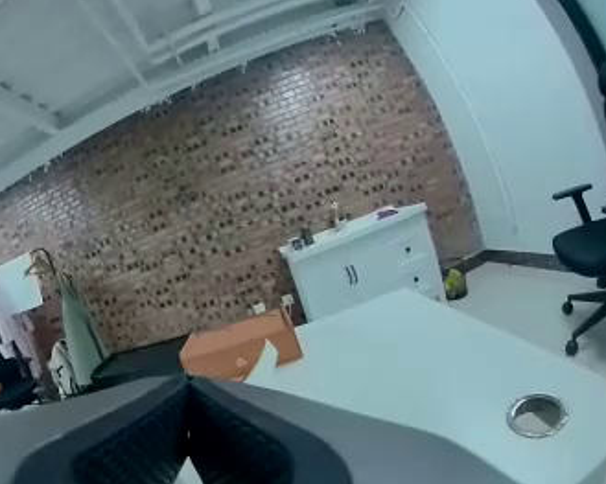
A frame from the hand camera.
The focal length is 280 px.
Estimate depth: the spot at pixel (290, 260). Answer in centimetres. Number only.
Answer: 206.1
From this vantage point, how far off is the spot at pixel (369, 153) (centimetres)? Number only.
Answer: 242.5
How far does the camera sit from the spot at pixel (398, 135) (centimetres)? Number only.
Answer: 247.2
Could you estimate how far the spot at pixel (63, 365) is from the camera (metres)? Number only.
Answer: 1.514
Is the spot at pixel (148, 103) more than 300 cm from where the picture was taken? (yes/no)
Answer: no
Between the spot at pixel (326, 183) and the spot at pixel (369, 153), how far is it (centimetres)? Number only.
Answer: 45.5
